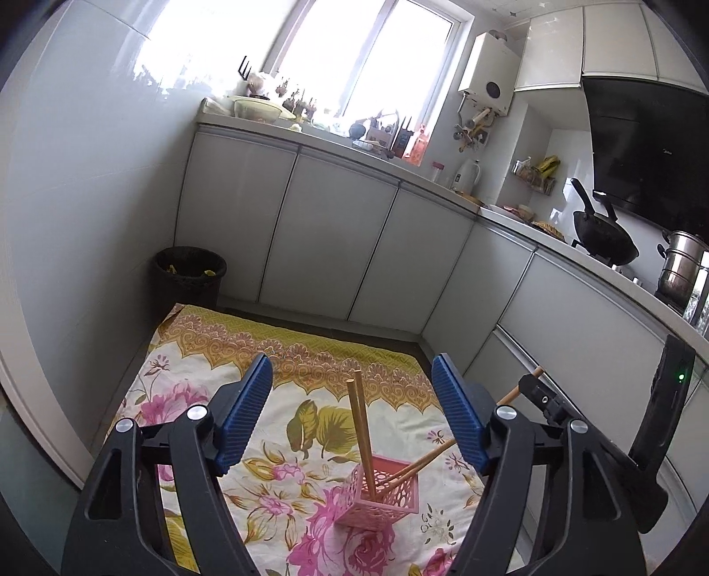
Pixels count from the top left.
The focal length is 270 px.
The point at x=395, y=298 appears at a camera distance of 123.7 cm.
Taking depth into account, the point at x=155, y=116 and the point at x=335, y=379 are 77.7 cm apart.
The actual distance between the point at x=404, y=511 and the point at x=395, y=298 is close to 104.0 cm.
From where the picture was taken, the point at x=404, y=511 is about 22.6 cm away.
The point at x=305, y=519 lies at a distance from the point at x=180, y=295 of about 68.0 cm.
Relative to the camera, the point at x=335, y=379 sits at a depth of 53.6 cm.
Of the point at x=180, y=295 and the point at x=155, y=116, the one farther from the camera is the point at x=180, y=295.
